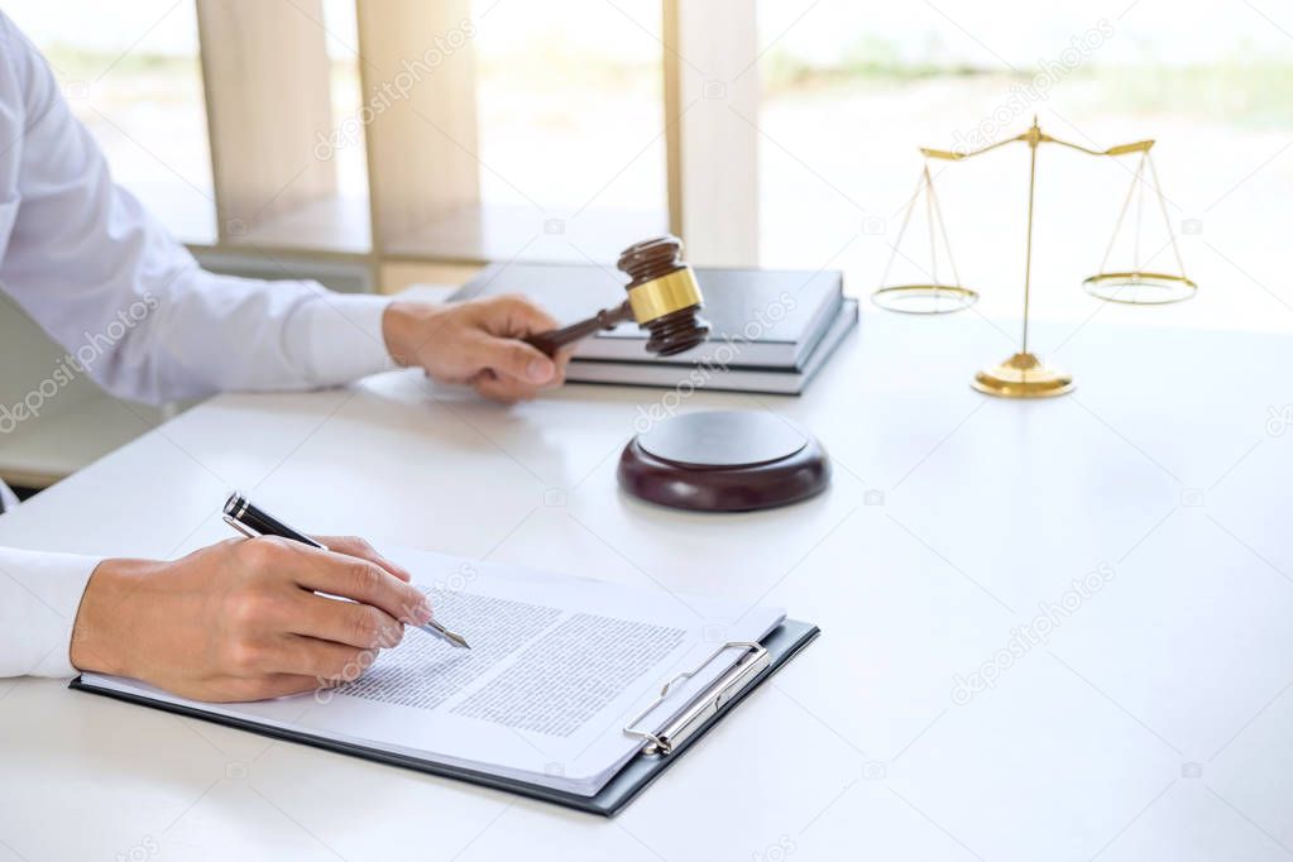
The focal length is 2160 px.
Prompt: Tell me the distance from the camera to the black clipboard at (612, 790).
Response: The black clipboard at (612, 790) lies at roughly 87.0 cm from the camera.

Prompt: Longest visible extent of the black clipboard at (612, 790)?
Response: The true length of the black clipboard at (612, 790), not its pixel size, is 31.0 cm.

